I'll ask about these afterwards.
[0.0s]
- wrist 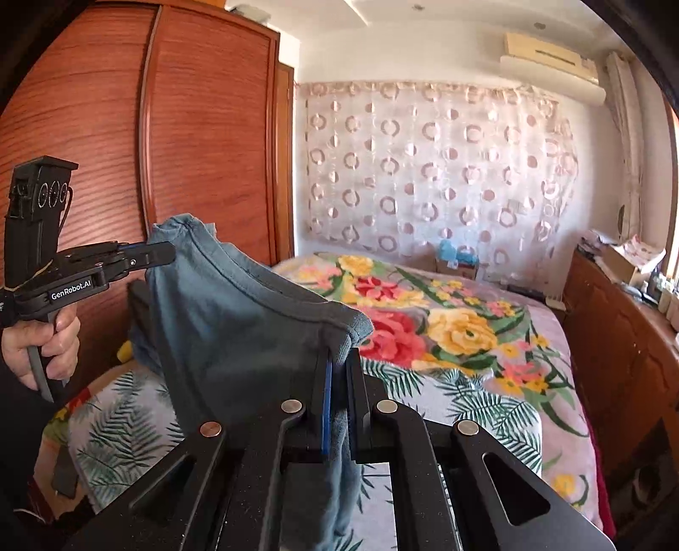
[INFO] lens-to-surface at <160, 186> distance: 0.8 m.
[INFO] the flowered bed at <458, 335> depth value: 0.9 m.
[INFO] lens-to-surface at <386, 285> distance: 1.2 m.
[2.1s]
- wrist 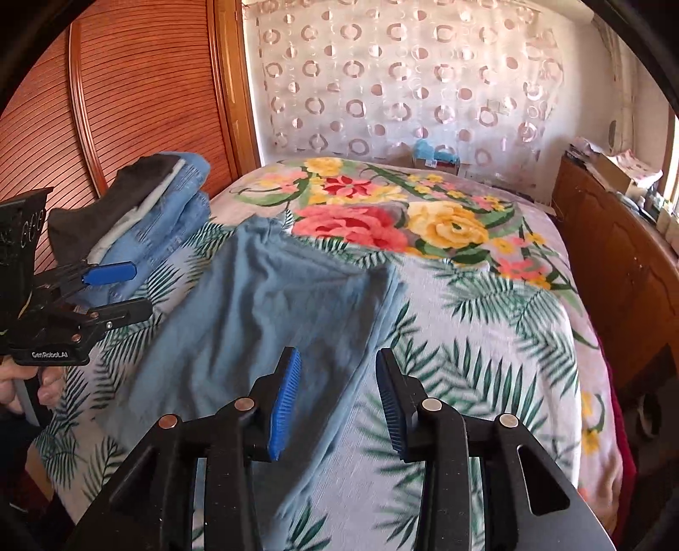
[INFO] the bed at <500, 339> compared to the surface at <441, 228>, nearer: The bed at <500, 339>.
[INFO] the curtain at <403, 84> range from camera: 1.4 m.
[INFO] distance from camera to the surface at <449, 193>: 1.0 m.
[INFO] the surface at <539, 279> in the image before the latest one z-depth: 1.6 m.
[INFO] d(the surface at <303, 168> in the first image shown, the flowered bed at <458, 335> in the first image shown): 2.0 m.
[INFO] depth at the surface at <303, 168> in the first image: 2.2 m.
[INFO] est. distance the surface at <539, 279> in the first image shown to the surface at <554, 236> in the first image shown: 0.4 m.
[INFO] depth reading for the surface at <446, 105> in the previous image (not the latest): 1.5 m.
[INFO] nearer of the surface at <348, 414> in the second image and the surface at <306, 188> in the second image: The surface at <348, 414> in the second image.
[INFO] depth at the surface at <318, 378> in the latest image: 0.2 m.
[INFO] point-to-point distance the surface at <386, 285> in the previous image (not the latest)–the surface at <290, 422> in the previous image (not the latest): 1.2 m.
